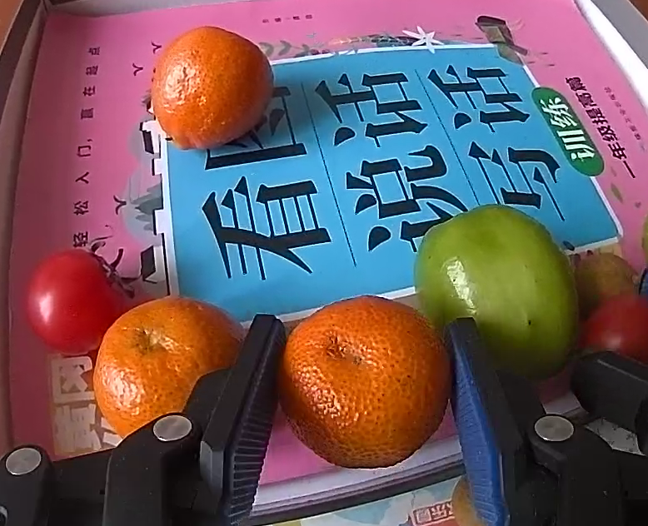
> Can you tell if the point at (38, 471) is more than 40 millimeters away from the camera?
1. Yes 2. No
1
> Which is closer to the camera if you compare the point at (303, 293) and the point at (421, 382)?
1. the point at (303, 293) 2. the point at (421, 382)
2
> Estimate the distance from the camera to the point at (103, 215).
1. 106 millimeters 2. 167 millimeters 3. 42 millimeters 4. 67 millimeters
2
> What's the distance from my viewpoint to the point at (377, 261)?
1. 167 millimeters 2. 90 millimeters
1
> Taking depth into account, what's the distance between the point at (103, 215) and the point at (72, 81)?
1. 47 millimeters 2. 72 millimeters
2
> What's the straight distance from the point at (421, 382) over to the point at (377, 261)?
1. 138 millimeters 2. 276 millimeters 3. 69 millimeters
3
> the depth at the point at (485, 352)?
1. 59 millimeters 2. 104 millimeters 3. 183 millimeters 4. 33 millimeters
2
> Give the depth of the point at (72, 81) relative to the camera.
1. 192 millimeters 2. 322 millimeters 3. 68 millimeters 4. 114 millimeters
1
